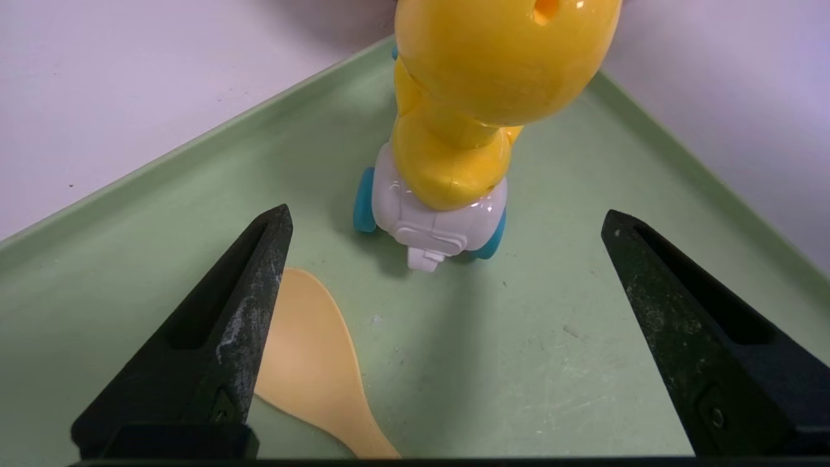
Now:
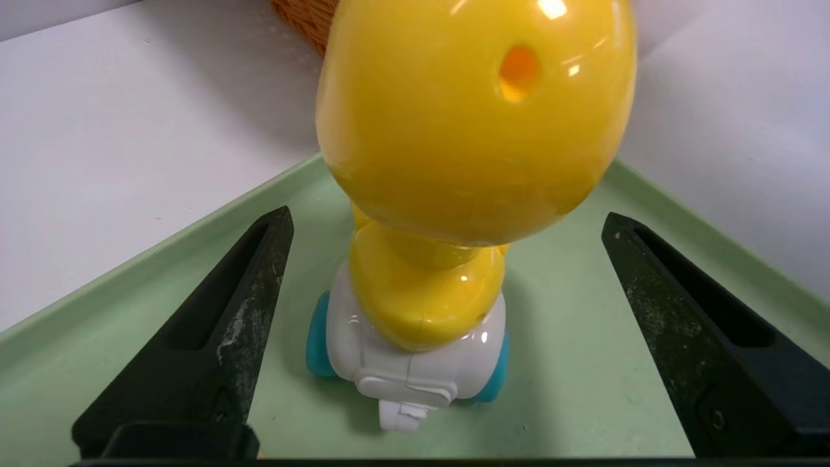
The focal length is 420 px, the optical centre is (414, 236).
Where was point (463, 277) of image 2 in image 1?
[481, 156]
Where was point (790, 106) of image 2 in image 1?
[780, 46]
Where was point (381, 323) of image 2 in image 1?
[418, 185]
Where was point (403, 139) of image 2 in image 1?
[468, 42]
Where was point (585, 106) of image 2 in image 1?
[582, 29]
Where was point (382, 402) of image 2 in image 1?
[411, 248]
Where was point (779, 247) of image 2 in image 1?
[734, 170]
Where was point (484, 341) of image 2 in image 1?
[489, 210]
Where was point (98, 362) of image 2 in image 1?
[186, 210]
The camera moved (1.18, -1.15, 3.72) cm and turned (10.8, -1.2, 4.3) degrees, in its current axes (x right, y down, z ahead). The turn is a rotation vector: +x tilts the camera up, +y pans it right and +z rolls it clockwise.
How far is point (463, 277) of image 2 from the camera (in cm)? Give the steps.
Same point in image 1: (481, 156)
Lens distortion: small
Without the rotation = (481, 156) rotated by (-10.8, 1.2, -4.3) degrees = (486, 231)
Parallax in y = 231 − 277 = -46 px
Pixels from centre = 231 − 236 = -5 px
Depth = (focal length × move down − pixels from centre × move ahead) ÷ parallax = (420 × (-1.15) − (-5) × 3.72) ÷ (-46) = (-483 − (-18.6)) ÷ (-46) = -464.4 ÷ (-46) = 10.1 cm
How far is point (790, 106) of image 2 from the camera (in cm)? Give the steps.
Same point in image 1: (780, 46)
Lens distortion: small
Without the rotation = (780, 46) rotated by (-10.8, 1.2, -4.3) degrees = (758, 107)
Parallax in x = 758 − 790 = -32 px
Pixels from centre = 758 − 414 = 344 px
Depth = (focal length × move right − pixels from centre × move ahead) ÷ parallax = (420 × 1.18 − 344 × 3.72) ÷ (-32) = (495.6 − 1279.68) ÷ (-32) = -784.08 ÷ (-32) = 24.5 cm
